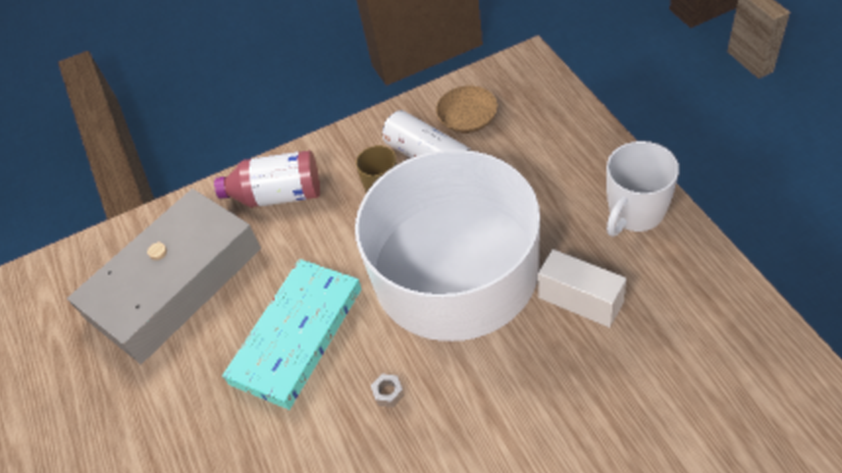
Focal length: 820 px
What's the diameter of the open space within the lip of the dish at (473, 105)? ~0.09 metres.
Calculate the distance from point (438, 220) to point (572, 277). ~0.22 metres.
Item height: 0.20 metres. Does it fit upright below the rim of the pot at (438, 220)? Nope.
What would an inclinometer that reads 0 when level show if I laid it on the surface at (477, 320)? ~88 deg.
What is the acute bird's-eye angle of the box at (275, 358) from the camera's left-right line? ~64 deg.
